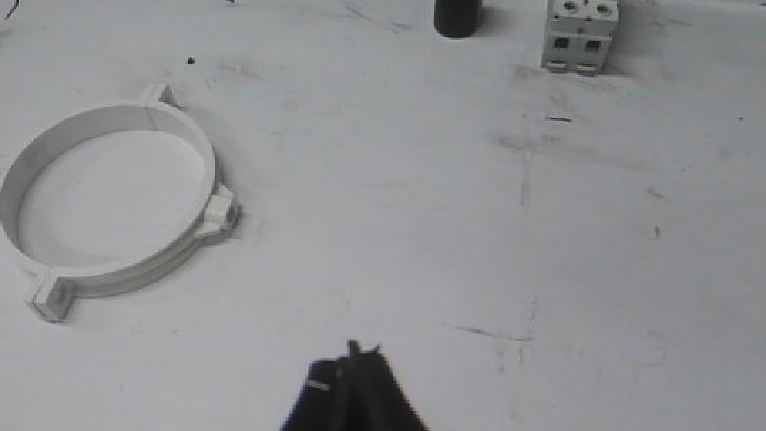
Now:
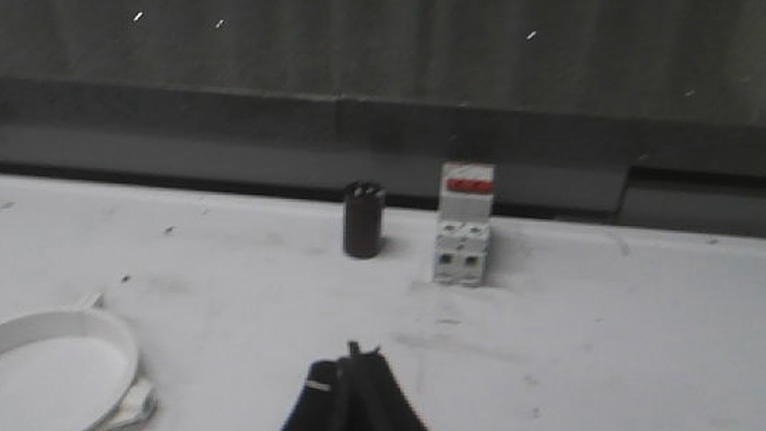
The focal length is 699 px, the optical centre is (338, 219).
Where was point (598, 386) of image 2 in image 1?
[731, 200]
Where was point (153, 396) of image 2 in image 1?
[235, 204]
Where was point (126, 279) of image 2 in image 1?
[190, 62]
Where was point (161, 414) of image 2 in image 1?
[246, 221]
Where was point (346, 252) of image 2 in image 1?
[439, 29]
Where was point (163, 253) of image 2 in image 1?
[229, 29]
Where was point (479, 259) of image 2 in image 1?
[603, 44]
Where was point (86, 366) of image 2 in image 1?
[161, 165]
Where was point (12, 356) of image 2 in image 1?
[83, 152]
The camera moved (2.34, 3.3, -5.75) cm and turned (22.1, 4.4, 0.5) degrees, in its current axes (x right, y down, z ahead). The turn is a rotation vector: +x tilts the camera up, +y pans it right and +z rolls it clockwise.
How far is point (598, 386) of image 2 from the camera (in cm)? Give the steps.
In image 1: (731, 200)
Lens distortion: small
Without the rotation = (731, 200) rotated by (-22.1, -4.4, -0.5) degrees = (686, 473)
Parallax in x = 686 − 598 = 88 px
Pixels from centre = 686 − 338 = 348 px
Depth = (focal length × move right − pixels from centre × move ahead) / parallax = (699 × 2.34 − 348 × (-5.75)) / 88 = (1635.66 − (-2001)) / 88 = 3636.66 / 88 = 41.3 cm
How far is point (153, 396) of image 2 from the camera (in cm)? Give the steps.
In image 1: (235, 204)
Lens distortion: small
Without the rotation = (235, 204) rotated by (-22.1, -4.4, -0.5) degrees = (170, 489)
Parallax in y = 489 − 396 = 93 px
Pixels from centre = 489 − 219 = 270 px
Depth = (focal length × move down − pixels from centre × move ahead) / parallax = (699 × 3.3 − 270 × (-5.75)) / 93 = (2306.7 − (-1552.5)) / 93 = 3859.2 / 93 = 41.5 cm
